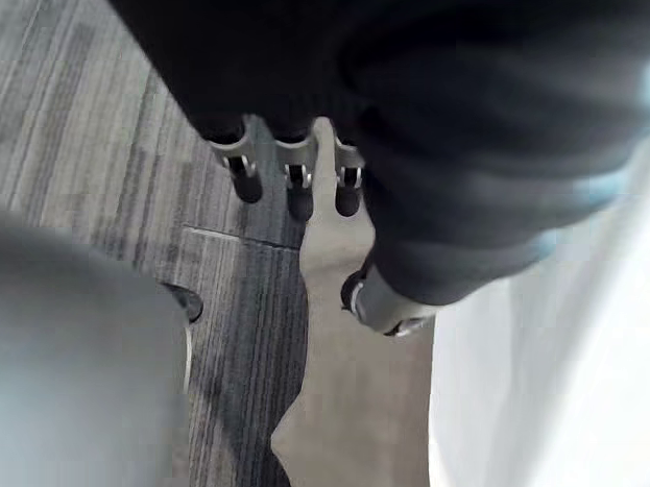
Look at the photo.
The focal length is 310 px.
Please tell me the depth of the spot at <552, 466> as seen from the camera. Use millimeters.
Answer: I'd estimate 138 millimeters.
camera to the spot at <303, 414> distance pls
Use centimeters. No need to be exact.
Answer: I'd estimate 36 centimeters.
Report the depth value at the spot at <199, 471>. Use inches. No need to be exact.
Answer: 19 inches, roughly.
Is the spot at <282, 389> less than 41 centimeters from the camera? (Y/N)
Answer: N.
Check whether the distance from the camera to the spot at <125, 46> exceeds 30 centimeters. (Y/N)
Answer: Y.
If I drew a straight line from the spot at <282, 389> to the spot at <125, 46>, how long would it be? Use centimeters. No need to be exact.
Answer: Close to 67 centimeters.
